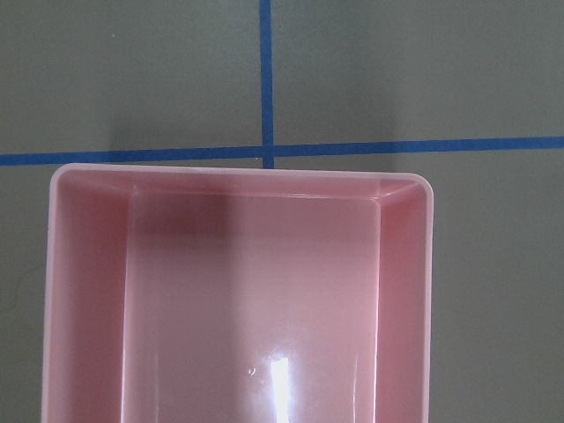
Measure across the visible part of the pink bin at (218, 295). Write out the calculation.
Physical span ~ 24.7 cm
Edges: (47, 293), (429, 301)
Span in the image = sqrt((429 - 47)**2 + (301 - 293)**2) = 382 px
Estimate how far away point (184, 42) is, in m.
0.366
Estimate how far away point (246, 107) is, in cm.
36.4
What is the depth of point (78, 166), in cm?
26.5
